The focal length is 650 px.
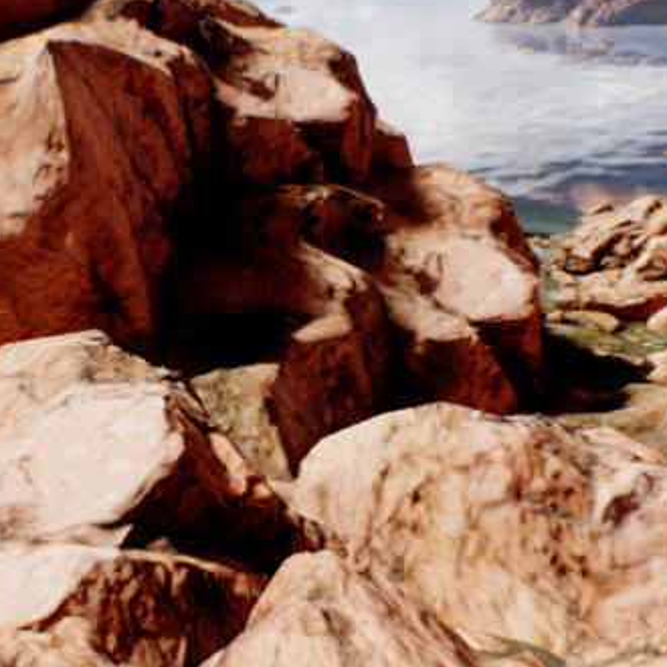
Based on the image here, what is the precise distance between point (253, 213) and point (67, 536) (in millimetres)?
24646

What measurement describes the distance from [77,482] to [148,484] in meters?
1.75

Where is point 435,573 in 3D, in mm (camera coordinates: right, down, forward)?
(2418, 6065, 17046)

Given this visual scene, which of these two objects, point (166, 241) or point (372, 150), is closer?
point (166, 241)

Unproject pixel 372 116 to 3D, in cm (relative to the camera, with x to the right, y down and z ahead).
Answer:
(236, -1538, 4751)

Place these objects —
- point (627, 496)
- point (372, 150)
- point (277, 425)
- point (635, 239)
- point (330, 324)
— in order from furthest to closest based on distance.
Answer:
1. point (635, 239)
2. point (372, 150)
3. point (330, 324)
4. point (277, 425)
5. point (627, 496)

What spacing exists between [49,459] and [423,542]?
9.78m

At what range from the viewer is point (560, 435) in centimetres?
2061

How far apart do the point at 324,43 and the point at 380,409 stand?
1113 inches

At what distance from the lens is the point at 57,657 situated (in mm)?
4358

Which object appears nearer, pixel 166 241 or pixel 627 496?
pixel 627 496

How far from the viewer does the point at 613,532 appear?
18009mm

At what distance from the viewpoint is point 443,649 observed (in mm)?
5020

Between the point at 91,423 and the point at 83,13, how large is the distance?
31845mm

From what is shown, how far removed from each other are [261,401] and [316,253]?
46.1 ft

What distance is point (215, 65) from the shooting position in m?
39.5

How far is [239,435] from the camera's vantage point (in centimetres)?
2090

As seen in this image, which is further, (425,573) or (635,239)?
(635,239)

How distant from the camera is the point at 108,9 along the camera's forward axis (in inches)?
1410

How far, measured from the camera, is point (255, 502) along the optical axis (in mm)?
15204

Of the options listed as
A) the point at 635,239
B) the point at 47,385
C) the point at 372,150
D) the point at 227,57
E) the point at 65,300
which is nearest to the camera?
the point at 47,385

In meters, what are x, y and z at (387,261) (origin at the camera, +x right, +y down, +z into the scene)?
(2.63, -3.96, 37.11)

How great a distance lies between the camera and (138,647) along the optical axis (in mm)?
9831
